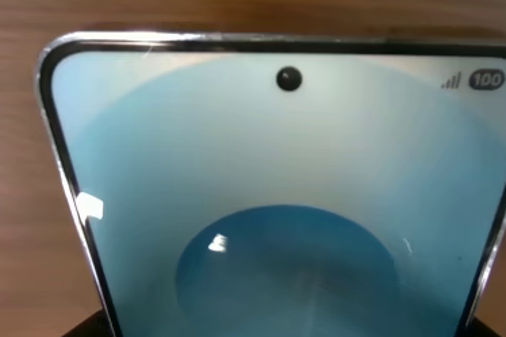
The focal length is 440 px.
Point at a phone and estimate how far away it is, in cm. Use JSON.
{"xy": [292, 165], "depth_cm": 6.8}
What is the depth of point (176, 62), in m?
0.061
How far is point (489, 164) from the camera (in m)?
0.067
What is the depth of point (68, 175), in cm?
7.0
